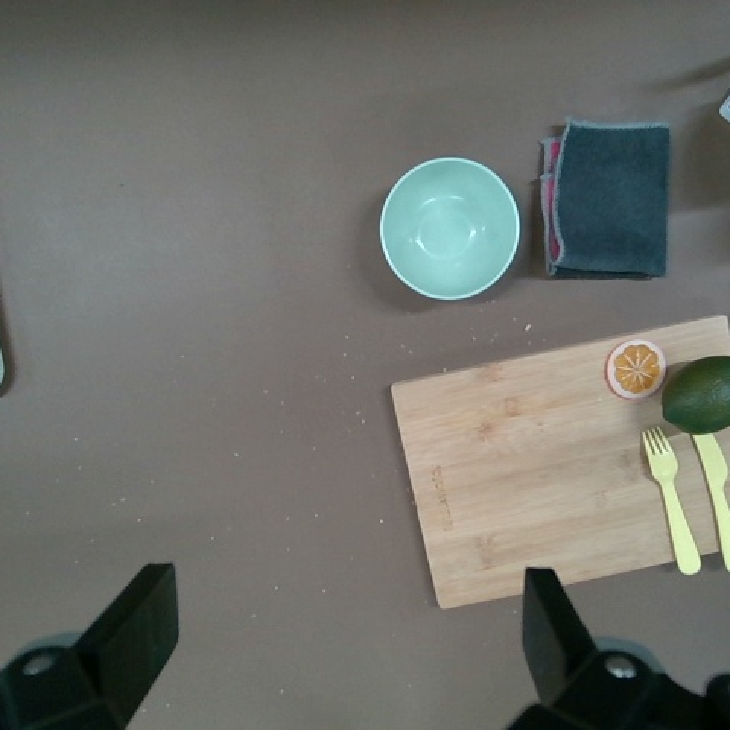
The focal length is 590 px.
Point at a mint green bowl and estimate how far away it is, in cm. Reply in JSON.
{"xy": [449, 216], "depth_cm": 54.2}
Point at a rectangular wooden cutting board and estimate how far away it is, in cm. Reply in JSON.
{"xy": [528, 463], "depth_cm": 57.6}
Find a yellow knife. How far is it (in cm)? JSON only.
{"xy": [714, 460], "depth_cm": 57.2}
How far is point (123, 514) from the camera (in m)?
0.596
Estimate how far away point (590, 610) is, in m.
0.611
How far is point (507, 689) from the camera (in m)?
0.624
